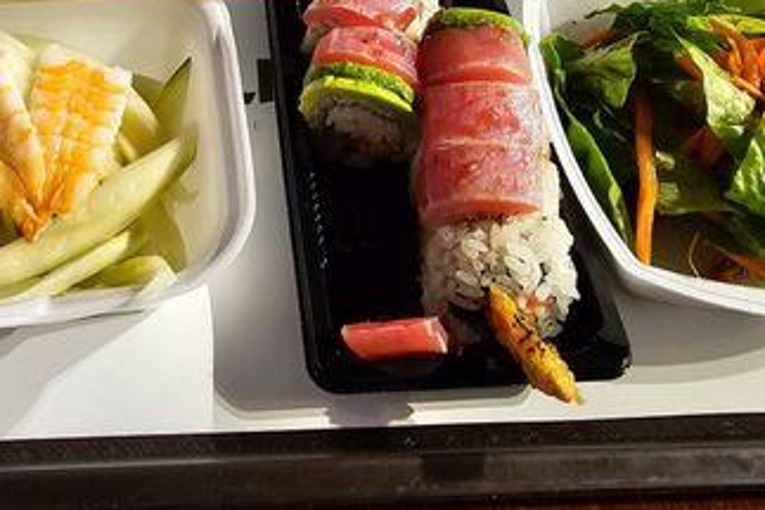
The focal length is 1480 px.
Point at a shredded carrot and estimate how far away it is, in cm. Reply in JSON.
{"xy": [645, 176], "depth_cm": 44.8}
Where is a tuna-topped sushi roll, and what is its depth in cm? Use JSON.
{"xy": [493, 195], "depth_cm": 41.5}
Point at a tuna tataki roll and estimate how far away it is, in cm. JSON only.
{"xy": [361, 5], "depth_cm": 45.9}
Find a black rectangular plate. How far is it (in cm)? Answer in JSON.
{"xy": [380, 205], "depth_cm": 45.0}
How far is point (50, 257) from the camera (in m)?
0.393
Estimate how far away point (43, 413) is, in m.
0.390
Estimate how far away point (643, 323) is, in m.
0.437
